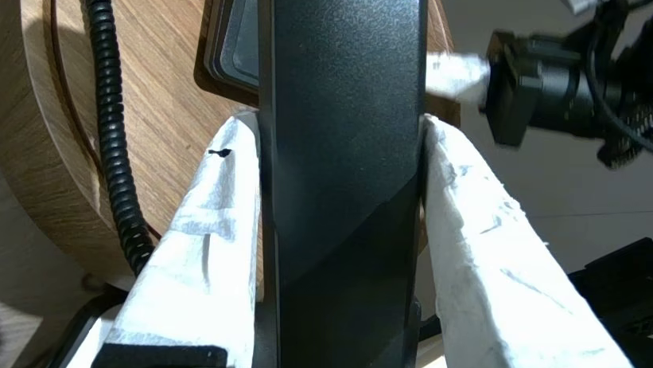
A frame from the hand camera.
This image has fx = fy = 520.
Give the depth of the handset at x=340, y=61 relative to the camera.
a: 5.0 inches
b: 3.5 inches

b

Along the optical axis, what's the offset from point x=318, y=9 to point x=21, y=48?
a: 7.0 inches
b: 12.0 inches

a

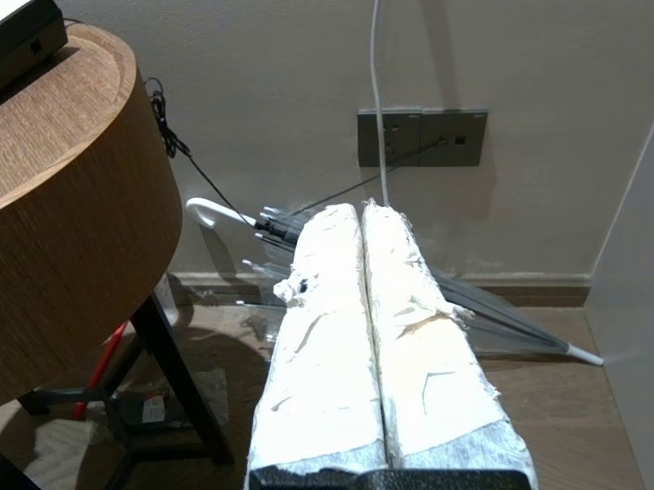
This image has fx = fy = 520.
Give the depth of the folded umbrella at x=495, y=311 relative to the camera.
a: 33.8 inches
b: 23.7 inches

a

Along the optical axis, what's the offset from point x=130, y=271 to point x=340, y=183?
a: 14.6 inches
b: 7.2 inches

a

